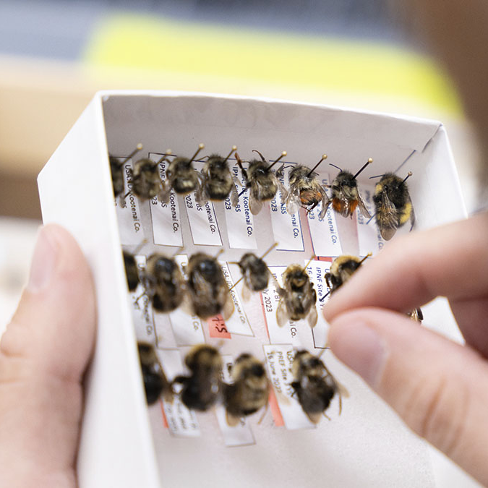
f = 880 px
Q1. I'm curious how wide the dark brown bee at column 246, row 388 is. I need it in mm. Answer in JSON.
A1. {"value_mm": 10}

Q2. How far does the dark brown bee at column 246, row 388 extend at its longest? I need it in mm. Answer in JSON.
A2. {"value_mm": 15}

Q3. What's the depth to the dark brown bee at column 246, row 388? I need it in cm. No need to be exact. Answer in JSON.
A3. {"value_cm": 19}

